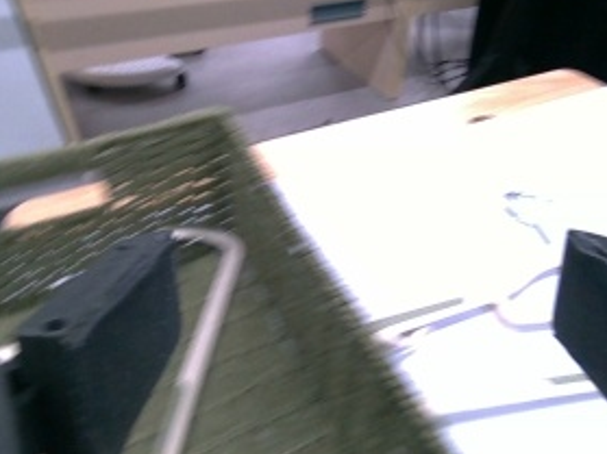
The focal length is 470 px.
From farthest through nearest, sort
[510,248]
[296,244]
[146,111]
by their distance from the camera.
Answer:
[146,111]
[510,248]
[296,244]

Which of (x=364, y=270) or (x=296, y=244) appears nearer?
(x=296, y=244)

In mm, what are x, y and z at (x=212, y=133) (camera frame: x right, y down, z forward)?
(-63, -65, 330)

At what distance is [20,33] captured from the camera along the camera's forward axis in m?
1.152

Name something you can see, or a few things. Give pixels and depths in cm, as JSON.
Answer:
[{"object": "green woven basket", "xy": [314, 326], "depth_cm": 25.7}]

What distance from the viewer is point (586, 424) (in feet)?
0.941

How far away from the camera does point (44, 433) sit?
0.217 ft

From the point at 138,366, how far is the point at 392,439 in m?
0.150

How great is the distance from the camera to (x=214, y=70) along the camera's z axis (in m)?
2.018

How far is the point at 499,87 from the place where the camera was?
67.4 cm

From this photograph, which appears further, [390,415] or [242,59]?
[242,59]

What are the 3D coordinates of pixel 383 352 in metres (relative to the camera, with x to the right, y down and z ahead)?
(0.032, 0.050, 0.186)

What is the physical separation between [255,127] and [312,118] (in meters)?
0.214

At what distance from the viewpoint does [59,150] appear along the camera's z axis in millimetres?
293

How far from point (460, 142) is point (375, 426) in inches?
15.47

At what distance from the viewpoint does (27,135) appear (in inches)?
51.59

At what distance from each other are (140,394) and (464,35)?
235.7 centimetres

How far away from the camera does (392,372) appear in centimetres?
18.1
